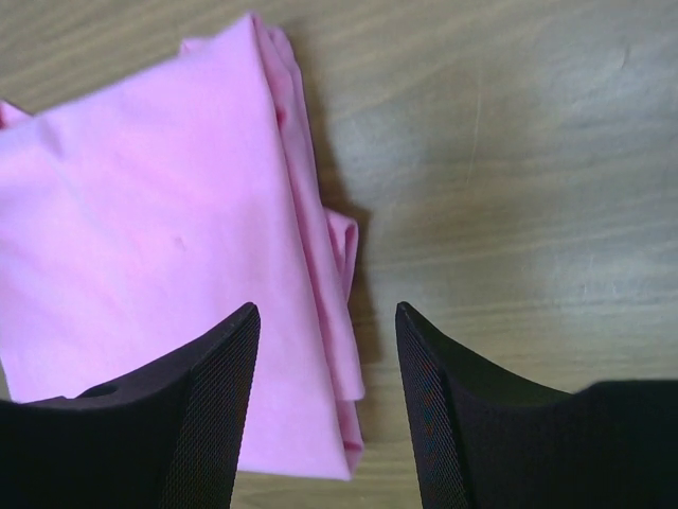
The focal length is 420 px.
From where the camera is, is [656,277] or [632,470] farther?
[656,277]

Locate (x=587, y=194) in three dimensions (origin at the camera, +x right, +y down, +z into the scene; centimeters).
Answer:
(9.8, -2.5, 16.5)

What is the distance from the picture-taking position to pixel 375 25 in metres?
0.17

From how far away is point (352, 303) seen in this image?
0.701ft

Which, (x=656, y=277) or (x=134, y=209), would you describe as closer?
(x=656, y=277)

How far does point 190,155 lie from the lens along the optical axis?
18.2cm

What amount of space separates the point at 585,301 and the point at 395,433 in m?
0.12

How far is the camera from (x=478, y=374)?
0.08 meters

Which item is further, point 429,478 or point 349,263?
point 349,263

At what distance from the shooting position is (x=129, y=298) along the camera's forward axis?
0.746 feet

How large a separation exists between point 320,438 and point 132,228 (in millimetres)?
140

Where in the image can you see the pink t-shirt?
(159,244)

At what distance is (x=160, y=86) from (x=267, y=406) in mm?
159

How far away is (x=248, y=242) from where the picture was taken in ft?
0.61

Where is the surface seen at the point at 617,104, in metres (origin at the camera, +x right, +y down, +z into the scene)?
(0.102, -0.057, 0.153)

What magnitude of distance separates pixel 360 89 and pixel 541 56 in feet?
0.24

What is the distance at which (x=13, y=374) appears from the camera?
0.26 m

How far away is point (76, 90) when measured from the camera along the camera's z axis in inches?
9.07
